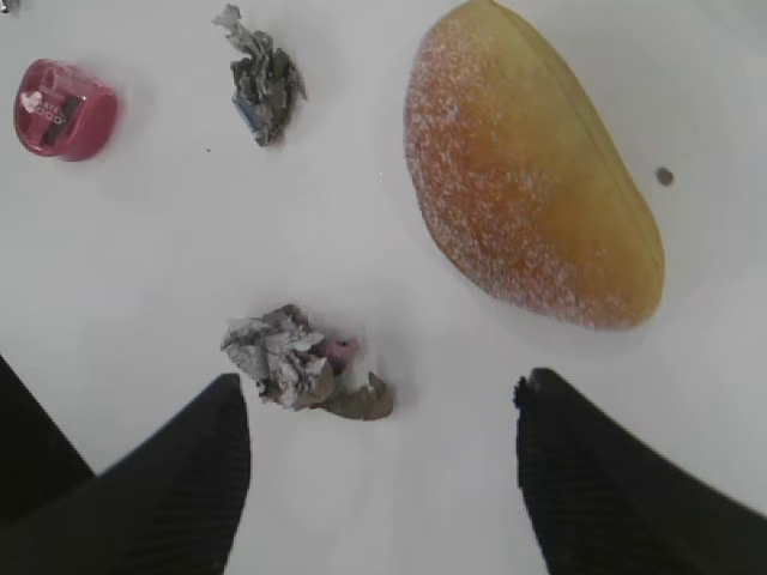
[request] The bread at pixel (533,169): offset from the fingertips, in the hand frame? Round it. Spell it out.
[reply] Right five centimetres, then up three centimetres, then forward six centimetres.
[request] Distance from the end of the fingers to the crumpled paper ball at pixel (288,356), please. Round it. Spell it out.
[reply] Eleven centimetres.
